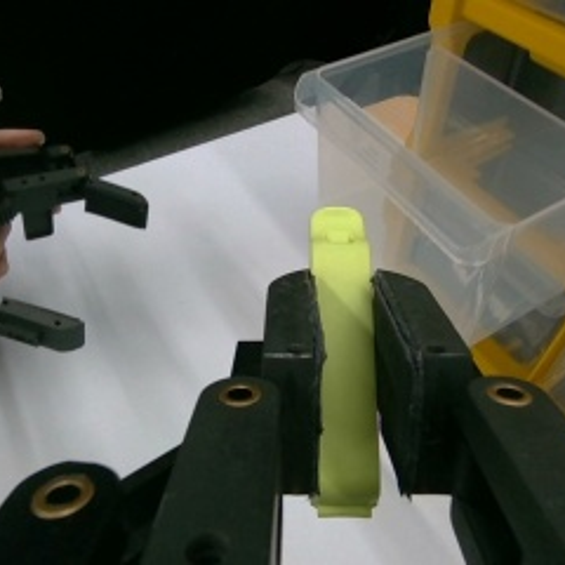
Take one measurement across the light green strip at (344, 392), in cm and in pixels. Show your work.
Actual size ≈ 5.6 cm
Opposite edges: (343, 208), (346, 516)
Size in pixels = √((346 − 343)² + (516 − 208)²) = 308 px
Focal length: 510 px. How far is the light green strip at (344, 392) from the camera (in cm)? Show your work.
Distance from the camera = focal length × actual size / size in pixels = 510 × 5.6 / 308 = 9.3 cm
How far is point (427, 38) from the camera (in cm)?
24.9
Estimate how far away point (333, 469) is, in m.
0.079
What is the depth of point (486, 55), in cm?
26.9
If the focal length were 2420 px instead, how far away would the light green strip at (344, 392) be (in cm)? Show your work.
Distance from the camera = focal length × actual size / size in pixels = 2420 × 5.6 / 308 = 44.0 cm
